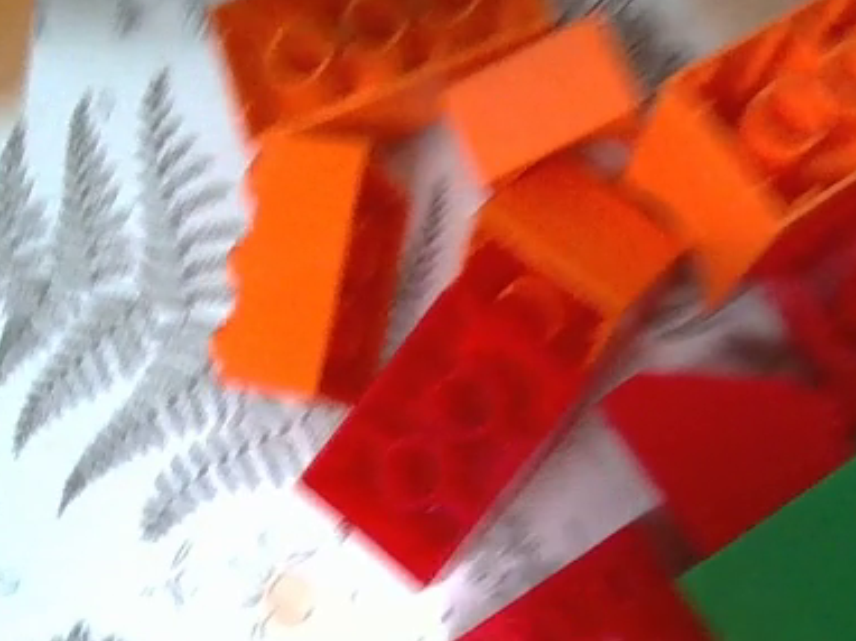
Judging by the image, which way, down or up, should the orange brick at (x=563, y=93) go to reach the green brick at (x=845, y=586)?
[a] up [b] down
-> [b] down
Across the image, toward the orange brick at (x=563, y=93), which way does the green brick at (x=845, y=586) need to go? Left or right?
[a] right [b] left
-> [b] left
